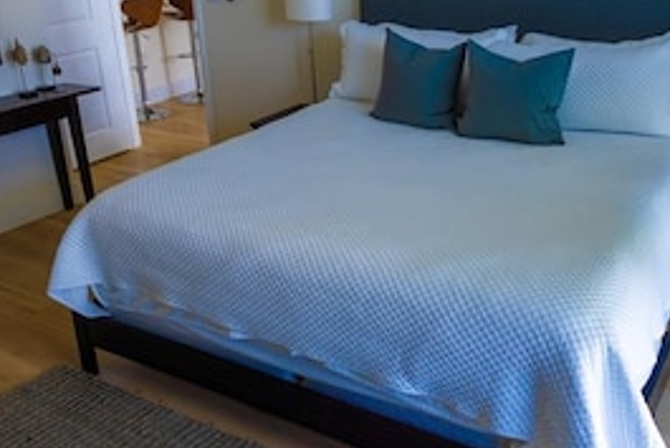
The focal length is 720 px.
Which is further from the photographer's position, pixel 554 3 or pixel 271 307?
pixel 554 3

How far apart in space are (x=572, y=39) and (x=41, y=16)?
3006 millimetres

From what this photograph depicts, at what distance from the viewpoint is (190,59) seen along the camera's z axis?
700 centimetres

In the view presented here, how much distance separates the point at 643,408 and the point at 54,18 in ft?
14.3

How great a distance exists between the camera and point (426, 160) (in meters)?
2.67

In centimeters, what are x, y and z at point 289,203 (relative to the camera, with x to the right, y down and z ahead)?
(-14, -7, 228)

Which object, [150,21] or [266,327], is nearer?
[266,327]

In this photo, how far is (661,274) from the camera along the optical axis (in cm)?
193

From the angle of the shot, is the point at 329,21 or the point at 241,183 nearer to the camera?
the point at 241,183

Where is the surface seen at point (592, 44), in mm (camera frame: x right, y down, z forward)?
(1106, -771, 2991)

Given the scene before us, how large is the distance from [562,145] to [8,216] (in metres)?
3.12

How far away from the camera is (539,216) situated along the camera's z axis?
2.10 metres

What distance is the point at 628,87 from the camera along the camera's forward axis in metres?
2.81

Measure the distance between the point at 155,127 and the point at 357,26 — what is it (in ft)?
9.58

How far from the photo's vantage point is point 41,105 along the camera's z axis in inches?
152

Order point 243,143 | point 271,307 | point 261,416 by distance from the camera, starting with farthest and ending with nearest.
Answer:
point 243,143, point 261,416, point 271,307

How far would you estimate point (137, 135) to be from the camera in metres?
5.56

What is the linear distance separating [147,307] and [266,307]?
0.55 m

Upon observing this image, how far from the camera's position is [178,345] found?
2.39 meters

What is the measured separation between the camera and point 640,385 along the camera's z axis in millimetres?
1665

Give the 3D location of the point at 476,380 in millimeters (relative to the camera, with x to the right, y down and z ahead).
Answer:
(334, 363, 1695)

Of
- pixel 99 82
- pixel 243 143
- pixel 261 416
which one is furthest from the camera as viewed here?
pixel 99 82

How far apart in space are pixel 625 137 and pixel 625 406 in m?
1.49
